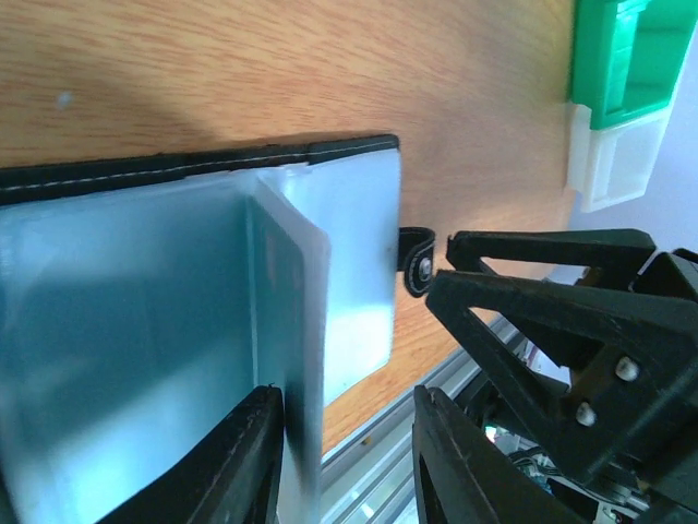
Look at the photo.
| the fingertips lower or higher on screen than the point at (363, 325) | lower |
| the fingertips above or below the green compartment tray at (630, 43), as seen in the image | below |
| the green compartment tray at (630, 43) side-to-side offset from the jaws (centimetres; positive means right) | +22.3 |
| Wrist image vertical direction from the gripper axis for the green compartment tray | up |
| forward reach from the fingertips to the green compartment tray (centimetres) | 31.2 |
